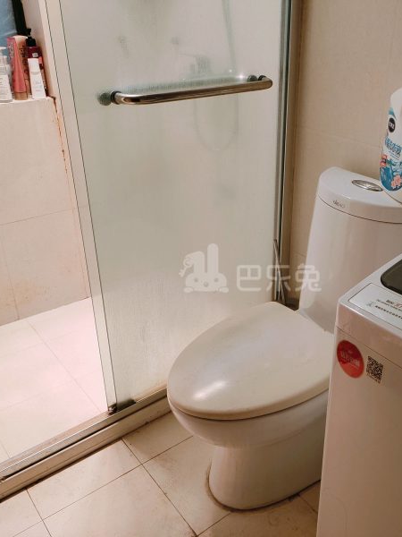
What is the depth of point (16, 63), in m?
1.817
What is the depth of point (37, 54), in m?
1.918
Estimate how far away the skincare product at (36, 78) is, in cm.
192.1
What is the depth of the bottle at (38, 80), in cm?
192.1
